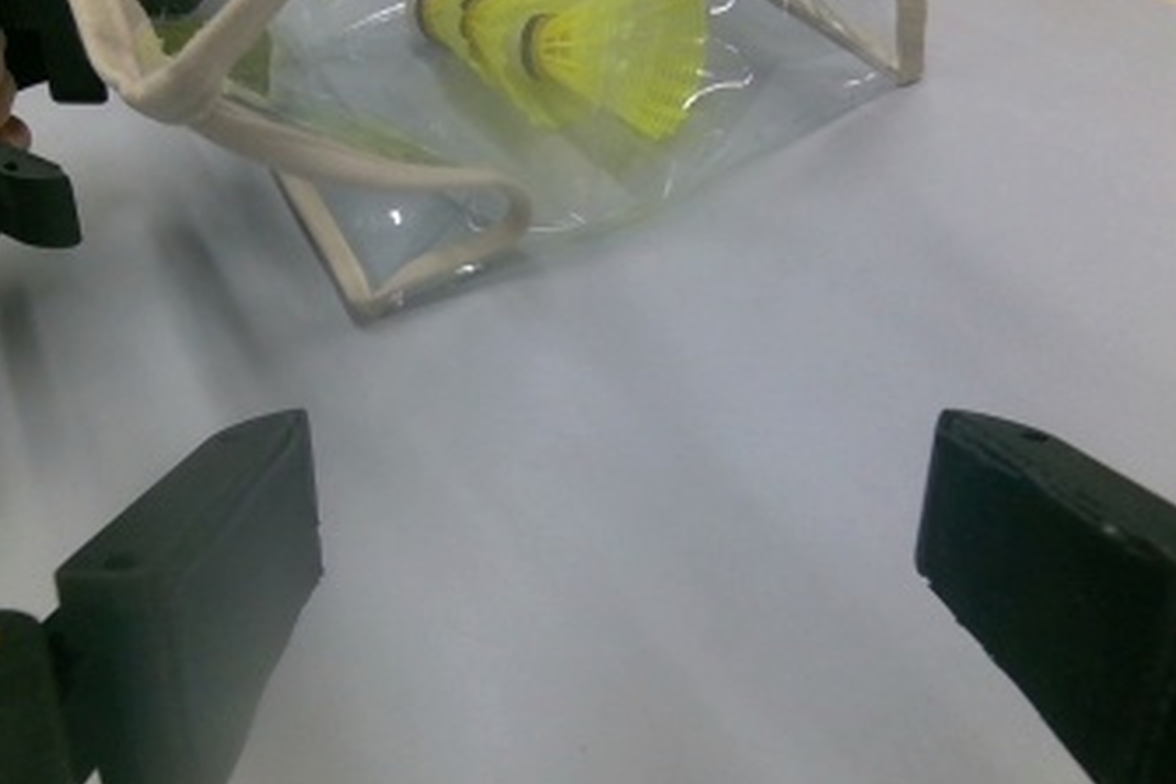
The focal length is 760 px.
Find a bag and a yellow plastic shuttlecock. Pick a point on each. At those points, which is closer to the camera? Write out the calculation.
Bag: at (481, 117), depth ~ 33.4 cm
Yellow plastic shuttlecock: at (614, 47), depth ~ 28.8 cm
Depths: 28.8 < 33.4
Closer to the camera: yellow plastic shuttlecock
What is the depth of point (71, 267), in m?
0.315
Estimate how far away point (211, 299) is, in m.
0.293
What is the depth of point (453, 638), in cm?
20.5
